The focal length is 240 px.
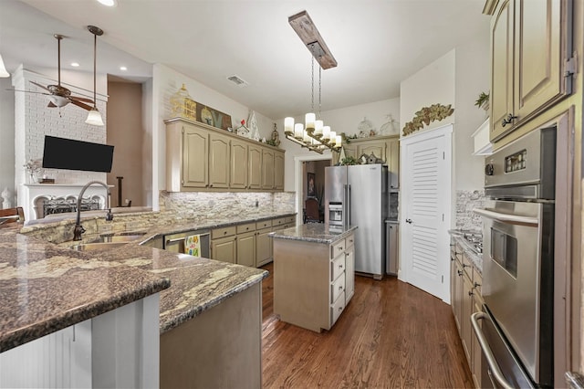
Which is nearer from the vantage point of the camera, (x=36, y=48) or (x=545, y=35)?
(x=545, y=35)

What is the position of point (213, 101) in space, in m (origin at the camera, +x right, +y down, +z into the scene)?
(-1.37, -1.62, 4.23)

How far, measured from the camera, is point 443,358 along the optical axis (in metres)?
1.98

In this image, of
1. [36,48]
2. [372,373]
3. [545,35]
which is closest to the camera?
[545,35]

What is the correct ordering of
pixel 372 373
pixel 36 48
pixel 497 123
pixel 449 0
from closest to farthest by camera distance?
pixel 497 123 → pixel 372 373 → pixel 449 0 → pixel 36 48

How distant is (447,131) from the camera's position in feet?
9.96

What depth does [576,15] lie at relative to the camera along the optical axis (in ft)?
2.35

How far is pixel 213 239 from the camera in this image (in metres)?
3.43

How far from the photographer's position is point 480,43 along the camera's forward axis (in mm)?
2781

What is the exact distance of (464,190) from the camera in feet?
9.48

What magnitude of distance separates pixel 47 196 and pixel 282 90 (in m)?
4.40

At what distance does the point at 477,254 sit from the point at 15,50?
5994mm

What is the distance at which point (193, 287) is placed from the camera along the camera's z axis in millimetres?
990

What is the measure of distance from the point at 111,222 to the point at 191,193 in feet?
4.14

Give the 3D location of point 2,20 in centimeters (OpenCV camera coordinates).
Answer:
(-313, -188, 261)

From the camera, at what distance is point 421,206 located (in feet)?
11.1

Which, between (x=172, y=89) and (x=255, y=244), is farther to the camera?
(x=255, y=244)

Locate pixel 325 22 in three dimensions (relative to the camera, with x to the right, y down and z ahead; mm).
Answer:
(344, -1776, 2494)

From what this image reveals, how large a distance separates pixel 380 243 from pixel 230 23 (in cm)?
359

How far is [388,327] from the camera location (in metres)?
2.44

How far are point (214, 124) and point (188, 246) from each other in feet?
6.70

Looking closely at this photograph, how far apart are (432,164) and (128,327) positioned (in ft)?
11.8

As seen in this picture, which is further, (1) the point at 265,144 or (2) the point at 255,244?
(1) the point at 265,144
